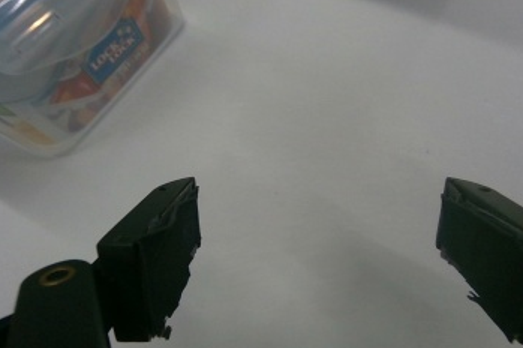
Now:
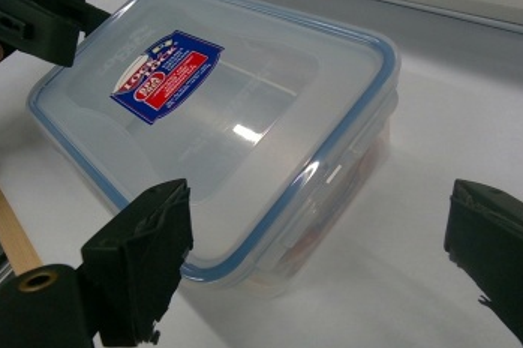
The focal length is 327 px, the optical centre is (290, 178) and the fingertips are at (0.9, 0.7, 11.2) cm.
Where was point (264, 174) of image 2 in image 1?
out of view
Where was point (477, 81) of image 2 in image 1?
out of view
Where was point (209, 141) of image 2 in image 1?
out of view
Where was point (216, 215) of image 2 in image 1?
out of view
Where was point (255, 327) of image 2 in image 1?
[37, 186]
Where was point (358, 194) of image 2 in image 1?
[155, 61]
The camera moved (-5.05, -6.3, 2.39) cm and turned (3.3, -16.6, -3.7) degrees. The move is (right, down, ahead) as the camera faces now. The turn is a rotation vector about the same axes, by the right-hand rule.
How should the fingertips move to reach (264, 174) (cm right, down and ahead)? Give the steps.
In image 1: out of view, so can't triangulate
Estimated depth: about 12.1 cm
Right of the camera = (x - centre x) * depth / focal length = (264 - 290) * 12.1 / 327 = -1.0 cm
Down from the camera = (y - centre y) * depth / focal length = (174 - 178) * 12.1 / 327 = -0.1 cm
From the fingertips = (right, down, depth) - fingertips = (-1.0, -0.1, 12.1) - (0.9, 0.7, 11.2) = (-1.9, -0.8, 0.9) cm
Would closing now pinch that exact spot? maybe
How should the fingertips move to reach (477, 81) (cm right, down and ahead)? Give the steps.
In image 1: out of view, so can't triangulate
Estimated depth: about 18.6 cm
Right of the camera = (x - centre x) * depth / focal length = (477 - 290) * 18.6 / 327 = 10.6 cm
Down from the camera = (y - centre y) * depth / focal length = (81 - 178) * 18.6 / 327 = -5.5 cm
From the fingertips = (right, down, depth) - fingertips = (10.6, -5.5, 18.6) - (0.9, 0.7, 11.2) = (9.7, -6.2, 7.4) cm
Would closing now pinch that exact spot? no
